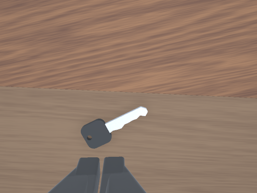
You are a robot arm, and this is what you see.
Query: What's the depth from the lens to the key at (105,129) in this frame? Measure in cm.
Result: about 17.4 cm
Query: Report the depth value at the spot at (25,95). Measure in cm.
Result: about 17.2 cm
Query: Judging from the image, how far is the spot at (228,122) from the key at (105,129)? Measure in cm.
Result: about 9.3 cm
